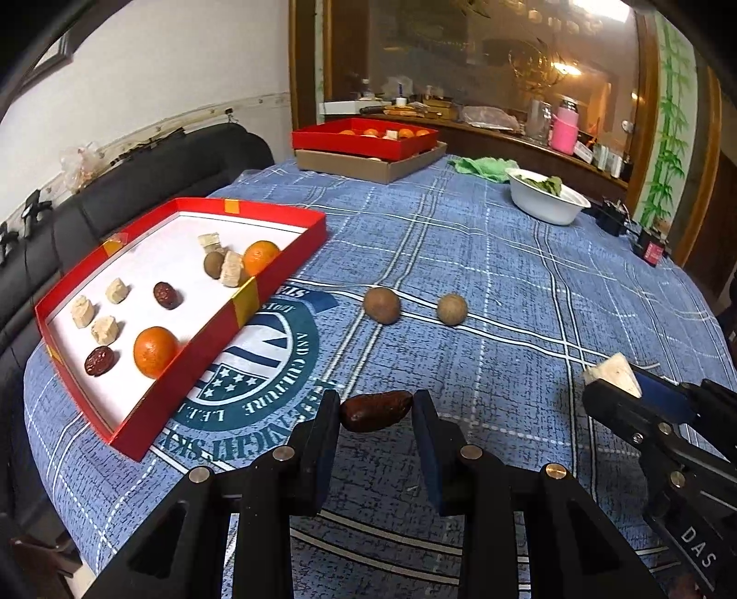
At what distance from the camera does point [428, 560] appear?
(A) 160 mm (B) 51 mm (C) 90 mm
C
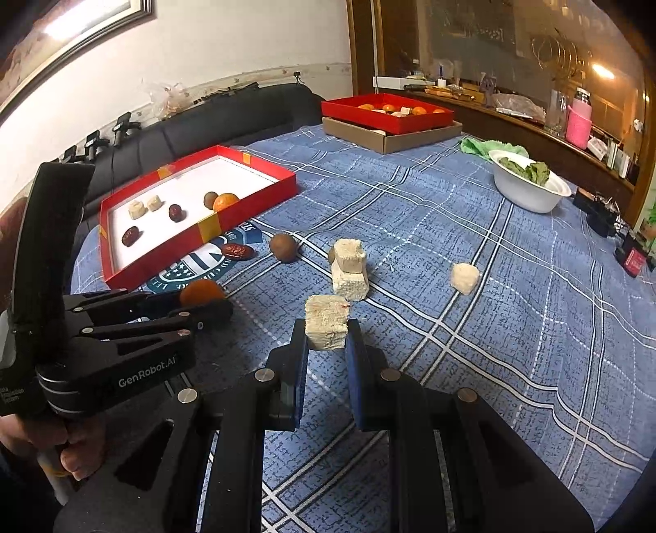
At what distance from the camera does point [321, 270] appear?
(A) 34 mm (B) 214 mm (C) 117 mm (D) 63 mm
B
